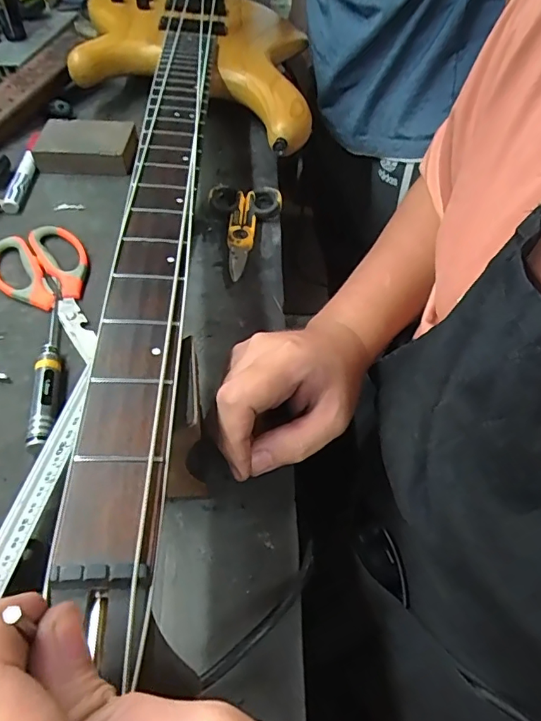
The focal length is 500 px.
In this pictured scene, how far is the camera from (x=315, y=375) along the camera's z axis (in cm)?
30.6

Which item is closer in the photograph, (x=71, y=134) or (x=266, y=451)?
(x=266, y=451)

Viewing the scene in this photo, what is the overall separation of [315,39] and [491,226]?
53.4 centimetres

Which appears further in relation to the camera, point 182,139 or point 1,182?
point 1,182

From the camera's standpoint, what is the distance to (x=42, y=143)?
53.0 cm

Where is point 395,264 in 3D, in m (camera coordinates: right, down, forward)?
(0.105, -0.081, 0.420)

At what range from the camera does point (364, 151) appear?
72.4 cm

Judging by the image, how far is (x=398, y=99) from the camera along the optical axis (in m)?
0.65

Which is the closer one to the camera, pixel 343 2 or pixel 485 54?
pixel 485 54

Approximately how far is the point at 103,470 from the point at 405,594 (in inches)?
10.63

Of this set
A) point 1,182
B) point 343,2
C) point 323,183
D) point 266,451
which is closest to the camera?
point 266,451

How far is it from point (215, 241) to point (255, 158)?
15.5 cm

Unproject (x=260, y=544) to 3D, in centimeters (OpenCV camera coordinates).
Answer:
(-0.7, 11.4, 31.1)

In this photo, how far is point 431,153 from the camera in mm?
453

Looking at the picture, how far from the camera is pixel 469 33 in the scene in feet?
1.87

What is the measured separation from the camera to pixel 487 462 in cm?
25.1

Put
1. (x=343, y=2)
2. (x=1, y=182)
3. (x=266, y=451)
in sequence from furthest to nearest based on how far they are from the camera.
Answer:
(x=343, y=2) → (x=1, y=182) → (x=266, y=451)

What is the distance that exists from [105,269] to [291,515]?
277mm

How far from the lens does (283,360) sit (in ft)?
0.96

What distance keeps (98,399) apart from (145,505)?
64 millimetres

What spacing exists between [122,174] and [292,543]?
0.43 metres

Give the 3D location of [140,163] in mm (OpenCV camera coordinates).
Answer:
(-104, -158, 396)

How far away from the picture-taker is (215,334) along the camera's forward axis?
413 millimetres
